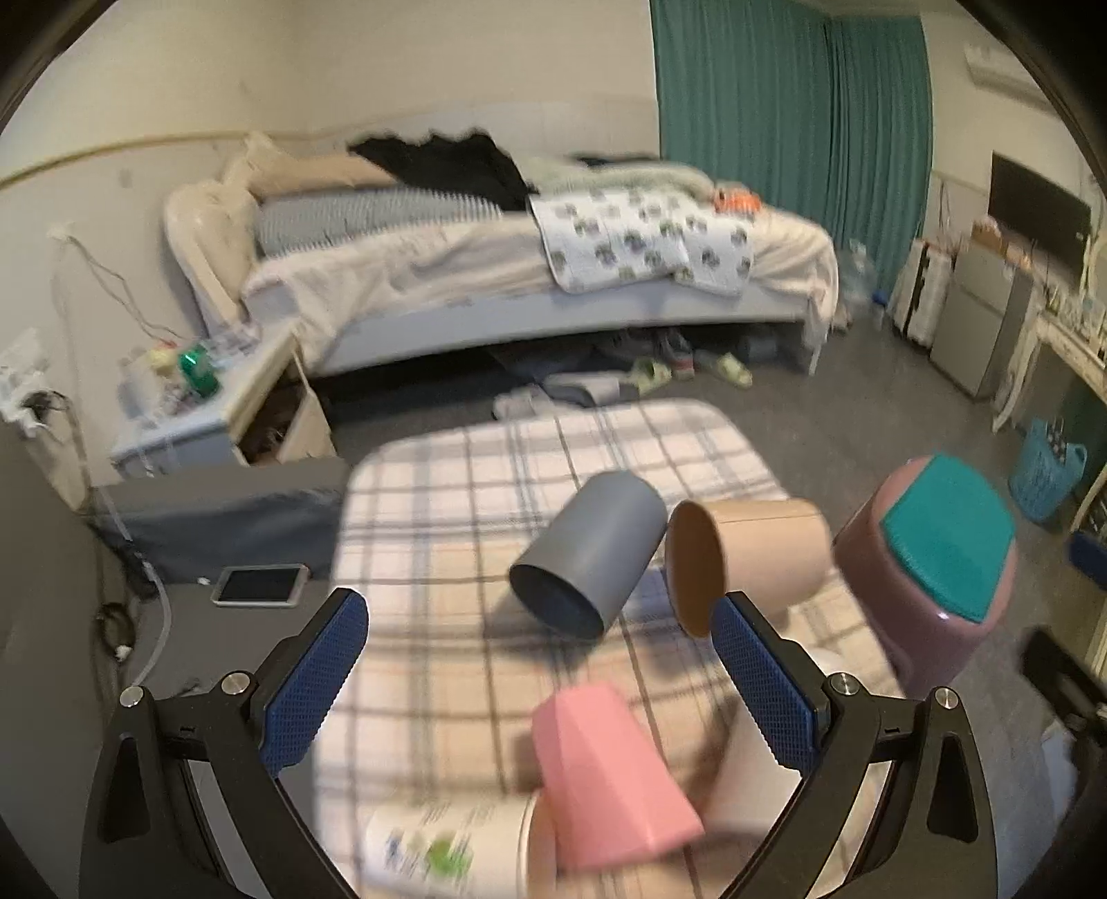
- Ranking the tan cup at (766, 550) and the pink cup at (616, 803) by distance from the camera, which comes out farther?
- the tan cup
- narrower than 4.5 in, the grey cup at (574, 579)? Reply YES or NO.
- YES
- wondering how long the grey cup at (574, 579) is
- roughly 4 in
